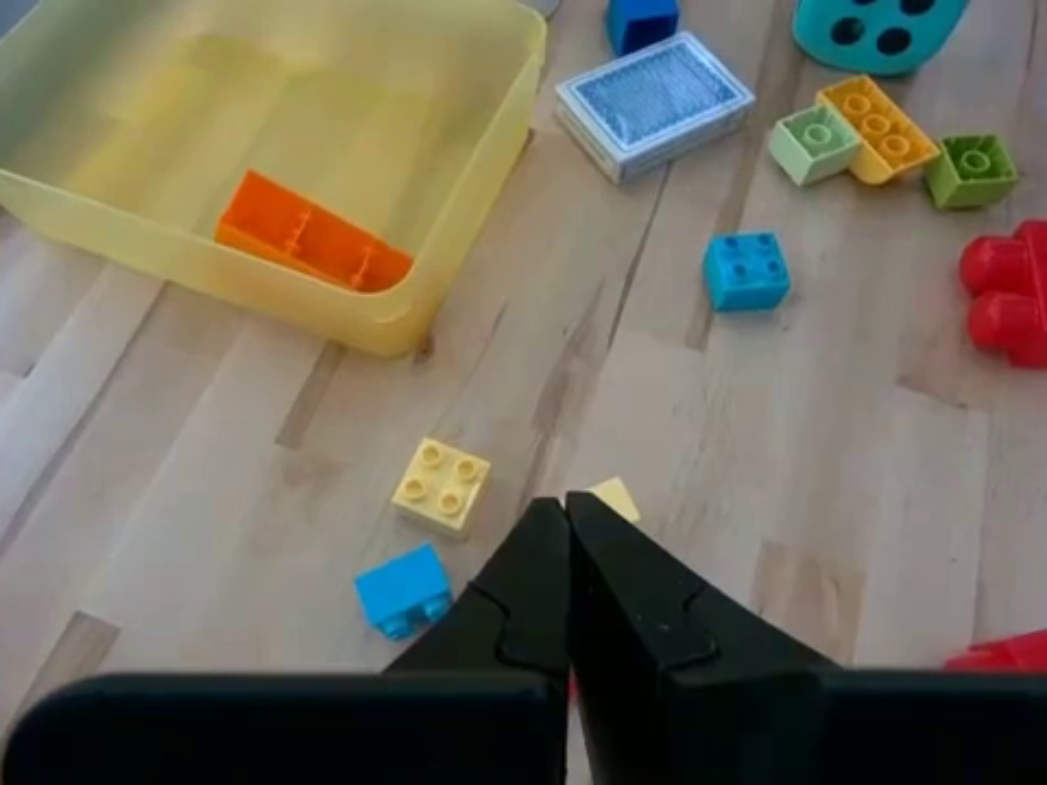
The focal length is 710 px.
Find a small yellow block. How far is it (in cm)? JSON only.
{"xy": [441, 482], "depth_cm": 29.5}
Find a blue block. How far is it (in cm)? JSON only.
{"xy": [742, 264], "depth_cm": 33.6}
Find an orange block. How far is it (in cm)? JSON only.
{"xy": [278, 227], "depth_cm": 31.2}
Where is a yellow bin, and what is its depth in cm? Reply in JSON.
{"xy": [107, 123], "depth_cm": 41.1}
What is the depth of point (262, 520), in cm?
31.0
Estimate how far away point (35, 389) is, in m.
0.34
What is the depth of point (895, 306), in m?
0.35
